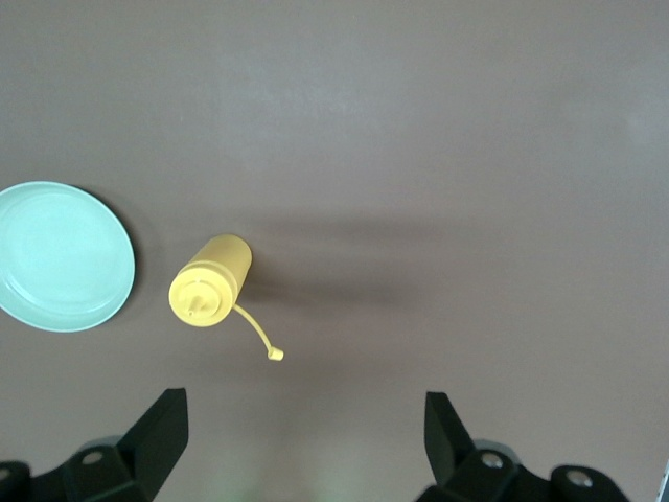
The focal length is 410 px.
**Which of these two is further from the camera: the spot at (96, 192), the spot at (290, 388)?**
the spot at (290, 388)

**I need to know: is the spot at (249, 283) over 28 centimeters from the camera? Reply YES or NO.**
YES

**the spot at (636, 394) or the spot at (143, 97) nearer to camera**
the spot at (143, 97)

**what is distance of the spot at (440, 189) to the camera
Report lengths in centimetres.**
54.7 centimeters

